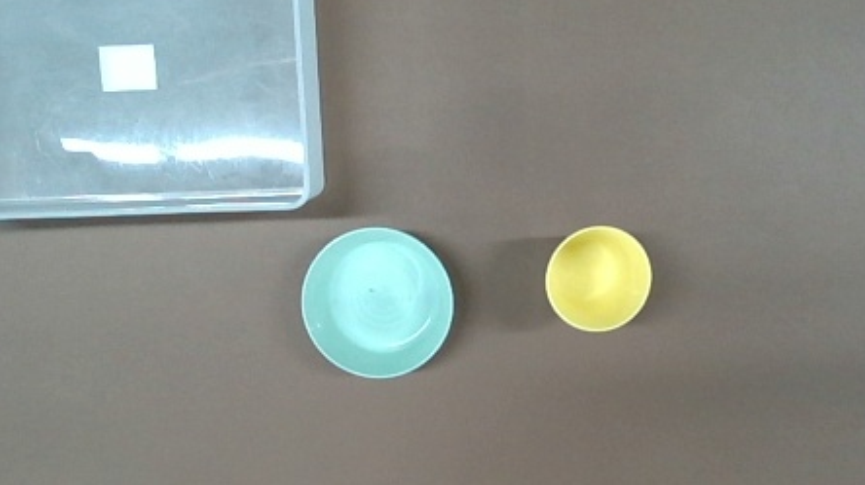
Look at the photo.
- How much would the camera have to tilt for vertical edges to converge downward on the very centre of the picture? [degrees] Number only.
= 5
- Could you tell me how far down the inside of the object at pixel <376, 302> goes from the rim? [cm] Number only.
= 3
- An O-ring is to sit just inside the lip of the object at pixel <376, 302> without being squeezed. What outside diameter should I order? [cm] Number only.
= 11
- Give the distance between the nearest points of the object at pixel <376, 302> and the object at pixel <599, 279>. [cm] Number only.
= 7
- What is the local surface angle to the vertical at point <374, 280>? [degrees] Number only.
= 89
